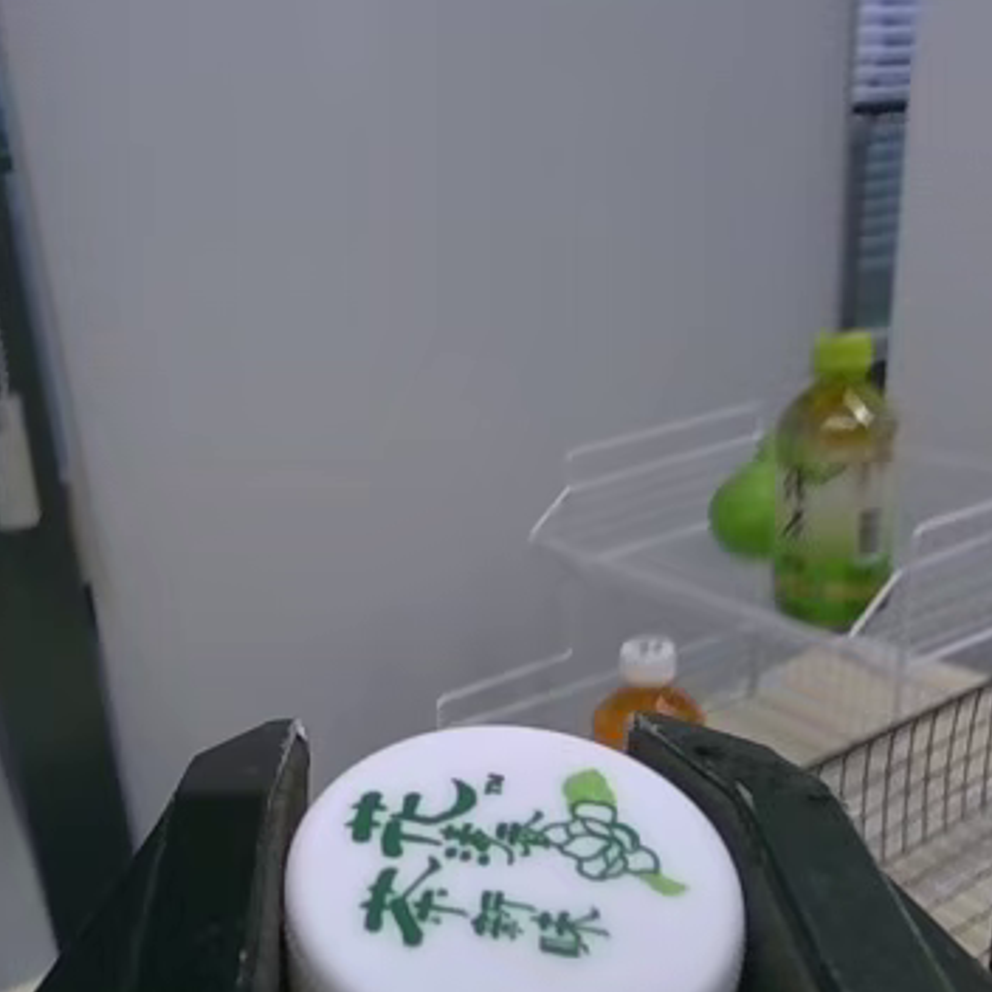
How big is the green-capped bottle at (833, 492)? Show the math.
Real size ~ 15.7 cm
Edges: (831, 627), (837, 334)
Size in the image = sqrt((837 - 831)**2 + (627 - 334)**2) = 293 px
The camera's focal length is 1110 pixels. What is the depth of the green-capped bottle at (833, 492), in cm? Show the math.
Depth = focal length * real size / size in the image = 1110 * 15.7 / 293 = 59.5 cm
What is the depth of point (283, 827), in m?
0.081
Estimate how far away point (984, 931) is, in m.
0.574
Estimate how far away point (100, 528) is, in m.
0.744
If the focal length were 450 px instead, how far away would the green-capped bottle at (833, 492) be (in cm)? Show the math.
Depth = focal length * real size / size in the image = 450 * 15.7 / 293 = 24.1 cm
